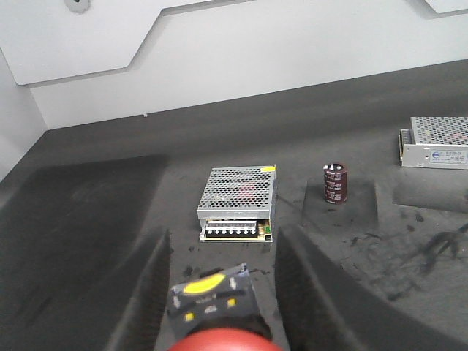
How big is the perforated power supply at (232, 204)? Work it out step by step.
True size ≈ 9.9 cm
Endpoints: (199, 204), (274, 204)
Size in the image = 274 - 199 = 75 px
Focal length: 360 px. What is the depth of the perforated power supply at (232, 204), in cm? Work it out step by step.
Distance = focal length * true size / size in the image = 360 * 9.9 / 75 = 47.5 cm
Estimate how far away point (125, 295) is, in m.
0.076
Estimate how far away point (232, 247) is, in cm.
45.9
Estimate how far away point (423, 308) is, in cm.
34.8
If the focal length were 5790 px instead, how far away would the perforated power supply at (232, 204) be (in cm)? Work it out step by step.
Distance = focal length * true size / size in the image = 5790 * 9.9 / 75 = 764.3 cm
